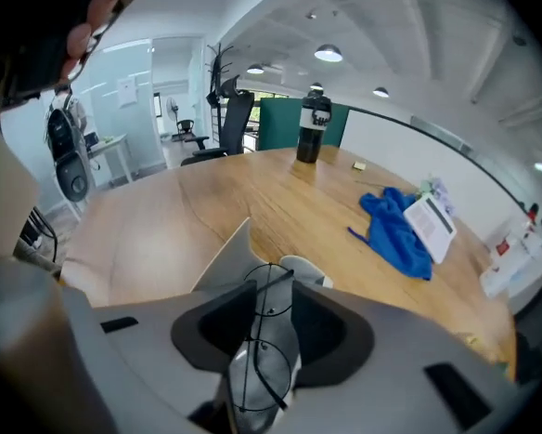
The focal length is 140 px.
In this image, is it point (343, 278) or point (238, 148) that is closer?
point (343, 278)

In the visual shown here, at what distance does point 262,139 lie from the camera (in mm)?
1038

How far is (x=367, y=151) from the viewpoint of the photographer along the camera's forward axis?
543 millimetres

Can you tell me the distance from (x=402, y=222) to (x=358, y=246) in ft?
0.335

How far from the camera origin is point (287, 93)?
4336 millimetres

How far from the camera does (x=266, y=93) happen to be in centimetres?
421.6

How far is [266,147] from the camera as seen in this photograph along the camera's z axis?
103.5 cm

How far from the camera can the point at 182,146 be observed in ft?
9.758

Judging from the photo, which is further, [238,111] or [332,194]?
[238,111]

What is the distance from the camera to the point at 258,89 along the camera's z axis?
13.002 ft

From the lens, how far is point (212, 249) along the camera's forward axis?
0.168 m

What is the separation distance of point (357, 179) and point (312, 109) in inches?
9.45

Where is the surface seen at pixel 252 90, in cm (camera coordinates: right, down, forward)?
(-68.0, -457.2, 395.5)

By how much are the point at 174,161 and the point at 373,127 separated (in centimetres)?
305.2

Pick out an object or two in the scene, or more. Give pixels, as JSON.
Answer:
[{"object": "thin black round-rimmed glasses", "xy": [267, 352]}]

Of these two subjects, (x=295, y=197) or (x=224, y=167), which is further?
(x=224, y=167)

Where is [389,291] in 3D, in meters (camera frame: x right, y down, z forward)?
(0.151, 0.097, 0.134)

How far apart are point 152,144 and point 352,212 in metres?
3.055
